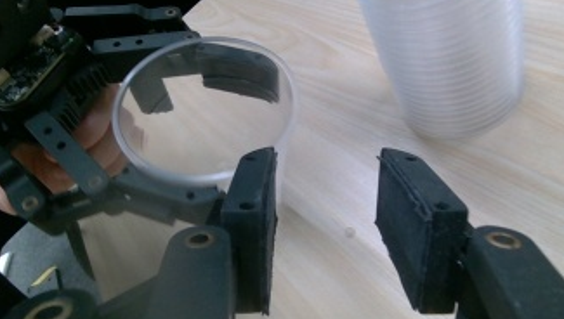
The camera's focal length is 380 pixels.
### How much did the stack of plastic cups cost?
The photo can't show that.

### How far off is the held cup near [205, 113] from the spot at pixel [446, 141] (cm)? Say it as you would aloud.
twenty-one centimetres

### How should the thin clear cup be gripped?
Gently, so it doesn't get crushed.

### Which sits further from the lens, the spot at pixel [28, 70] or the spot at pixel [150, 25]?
the spot at pixel [150, 25]

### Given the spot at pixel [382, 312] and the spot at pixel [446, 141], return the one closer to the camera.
the spot at pixel [382, 312]

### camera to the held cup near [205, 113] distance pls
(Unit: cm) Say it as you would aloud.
thirty-five centimetres

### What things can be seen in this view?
Two black grippers, a clear cup, a stack of clear plastic cups, part of a hand and a light wooden surface.

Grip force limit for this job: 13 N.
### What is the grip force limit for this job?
13 N.

